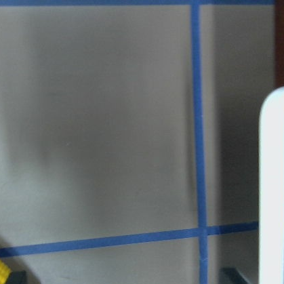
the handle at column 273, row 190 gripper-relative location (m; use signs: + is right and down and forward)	(+0.089, -0.040, +0.025)
